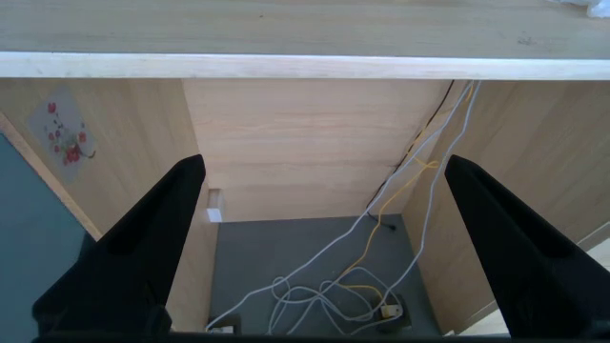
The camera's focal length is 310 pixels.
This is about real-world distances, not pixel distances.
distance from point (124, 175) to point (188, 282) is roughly 0.397 meters
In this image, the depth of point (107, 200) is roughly 0.402 meters.
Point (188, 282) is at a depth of 0.755 meters.
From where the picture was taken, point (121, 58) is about 0.201 meters away.
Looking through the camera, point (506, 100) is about 0.709 meters away.
